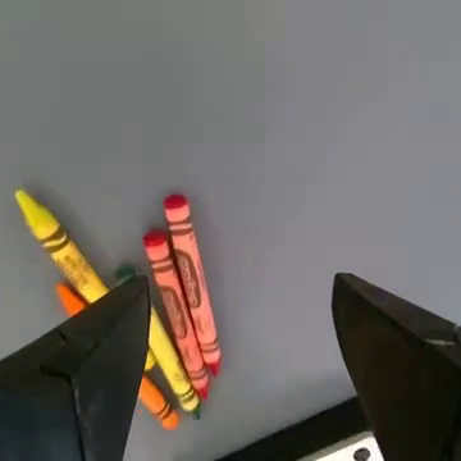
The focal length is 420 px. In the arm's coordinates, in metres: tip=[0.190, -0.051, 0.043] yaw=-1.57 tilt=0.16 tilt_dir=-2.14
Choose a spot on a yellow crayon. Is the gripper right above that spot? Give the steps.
Yellow crayon: pixel (168, 359)
Where the gripper would land: (214, 223)
Gap right in the picture ≈ -0.019 m
Gap up in the picture ≈ -0.057 m
Picture right, in the arm's axes = (cos(yaw), sin(yaw)) = (cos(-1.57), sin(-1.57)) = (0.001, -1.000)
Picture up, in the arm's axes = (-sin(yaw), cos(yaw)) = (1.000, 0.001)
Move = gap right * picture right + gap up * picture up = -0.019 * (0.001, -1.000) + (-0.057) * (1.000, 0.001) = (-0.057, 0.019) m
New position = tip + move = (0.190, -0.051) + (-0.057, 0.019) = (0.133, -0.032) m
Length of the move = sqrt((-0.057)^2 + 0.019^2) = 0.060 m
Lined up (within 0.02 m)? 0.060 >= 0.02, so no
